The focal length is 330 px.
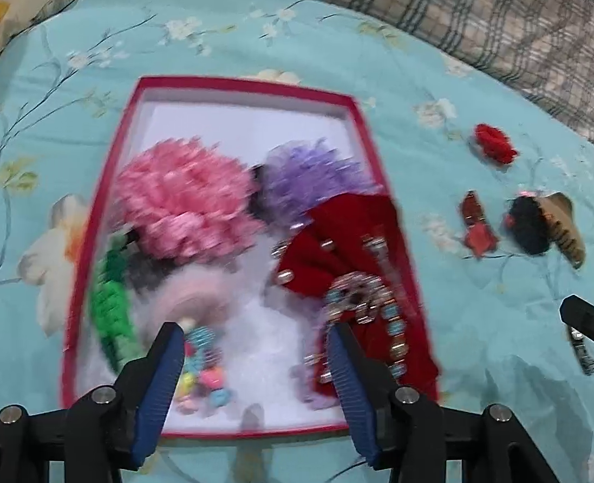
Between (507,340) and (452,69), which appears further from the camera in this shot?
(452,69)

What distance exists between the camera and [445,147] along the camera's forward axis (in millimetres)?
367

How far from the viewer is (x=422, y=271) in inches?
10.20

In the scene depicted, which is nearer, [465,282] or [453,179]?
[465,282]

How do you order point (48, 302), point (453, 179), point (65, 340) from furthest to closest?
point (453, 179), point (48, 302), point (65, 340)

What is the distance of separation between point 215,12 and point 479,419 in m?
0.47

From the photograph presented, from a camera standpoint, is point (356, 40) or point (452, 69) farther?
point (452, 69)

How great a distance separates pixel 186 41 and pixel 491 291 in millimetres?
418

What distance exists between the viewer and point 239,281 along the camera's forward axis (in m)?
0.21

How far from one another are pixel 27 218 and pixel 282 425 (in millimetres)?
234

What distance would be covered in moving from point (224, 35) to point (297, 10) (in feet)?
0.38

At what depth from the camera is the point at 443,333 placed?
23.4cm

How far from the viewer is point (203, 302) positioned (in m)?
0.16

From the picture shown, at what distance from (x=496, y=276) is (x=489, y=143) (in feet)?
0.59

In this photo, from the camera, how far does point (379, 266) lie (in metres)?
0.19

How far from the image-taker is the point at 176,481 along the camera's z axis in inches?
5.24

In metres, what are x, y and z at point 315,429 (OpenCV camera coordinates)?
(0.012, 0.097, 0.155)

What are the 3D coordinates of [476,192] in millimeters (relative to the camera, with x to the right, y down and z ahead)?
(209, -55, 344)

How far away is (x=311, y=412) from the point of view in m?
0.18

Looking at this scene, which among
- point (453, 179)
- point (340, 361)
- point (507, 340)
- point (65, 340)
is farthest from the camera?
point (453, 179)

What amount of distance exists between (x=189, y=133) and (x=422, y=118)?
0.899 ft

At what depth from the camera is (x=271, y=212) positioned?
0.756 feet

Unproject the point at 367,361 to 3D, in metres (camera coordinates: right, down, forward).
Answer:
(0.022, 0.035, 0.094)
